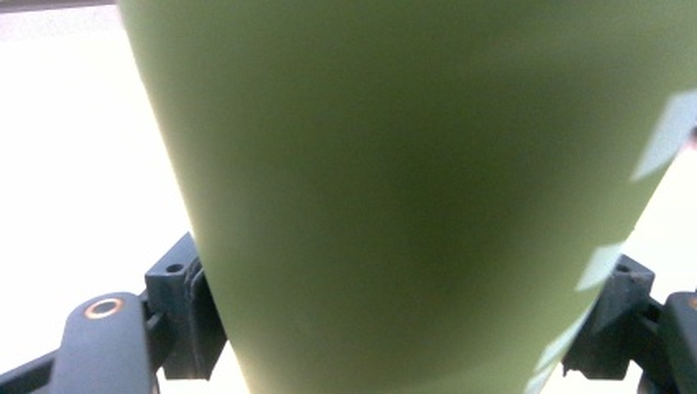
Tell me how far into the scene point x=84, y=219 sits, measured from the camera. Maybe 24.0 centimeters.
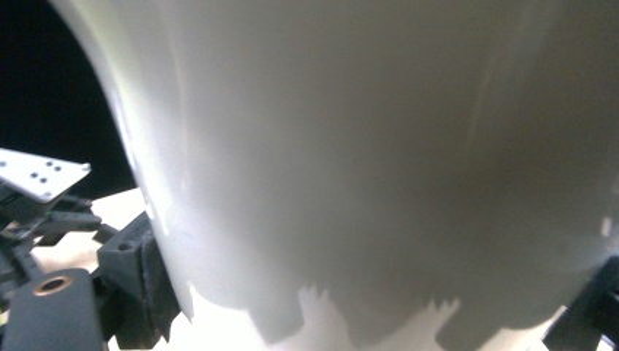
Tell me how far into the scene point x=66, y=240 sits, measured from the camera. Maybe 33.8 centimeters.
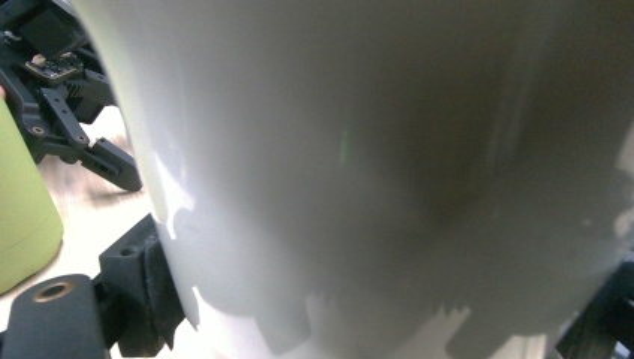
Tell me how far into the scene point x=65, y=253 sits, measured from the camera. Maybe 18.4 centimeters.
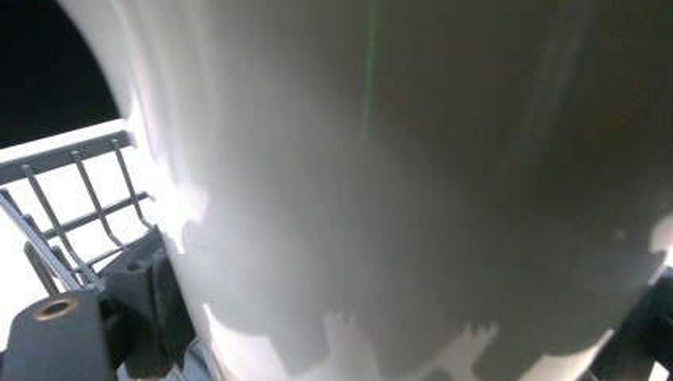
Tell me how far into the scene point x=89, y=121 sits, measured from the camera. Maybe 46.6 centimeters.
